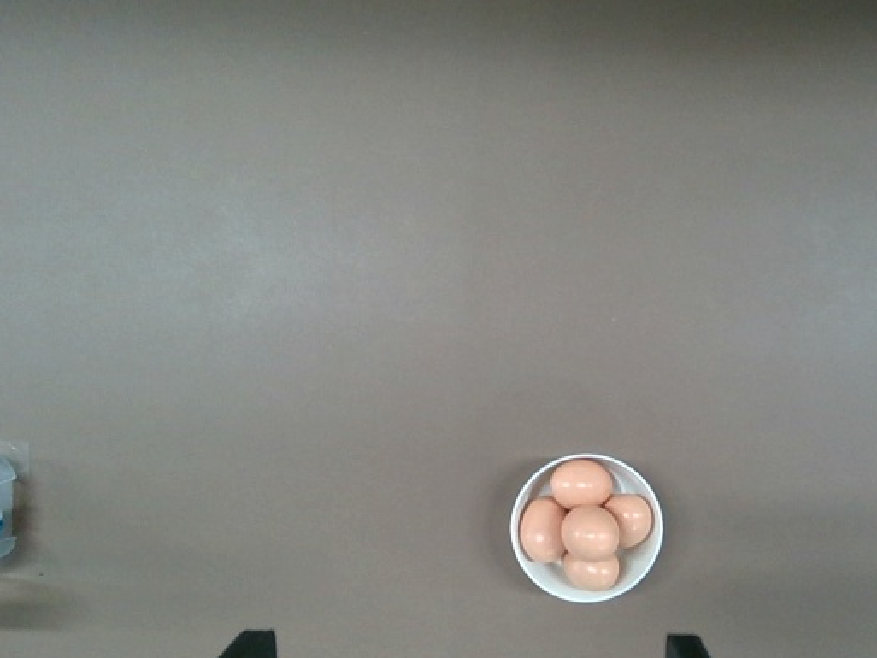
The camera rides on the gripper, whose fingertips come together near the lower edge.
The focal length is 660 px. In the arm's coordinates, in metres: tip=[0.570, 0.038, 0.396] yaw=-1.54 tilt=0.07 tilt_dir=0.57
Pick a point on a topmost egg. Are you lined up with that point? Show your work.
Topmost egg: pixel (590, 532)
Spot straight below the gripper: (520, 451)
Gap right in the picture: about 0.052 m
Gap up in the picture: about -0.051 m
Picture right, in the arm's axes = (cos(yaw), sin(yaw)) = (cos(-1.54), sin(-1.54)) = (0.031, -1.000)
Picture up, in the arm's axes = (-sin(yaw), cos(yaw)) = (1.000, 0.031)
Move = gap right * picture right + gap up * picture up = 0.052 * (0.031, -1.000) + (-0.051) * (1.000, 0.031) = (-0.049, -0.054) m
Target = tip + move = (0.570, 0.038) + (-0.049, -0.054) = (0.521, -0.016) m
Distance to move = sqrt((-0.049)^2 + (-0.054)^2) = 0.073 m
Lined up (within 0.02 m)? 0.073 >= 0.02, so no
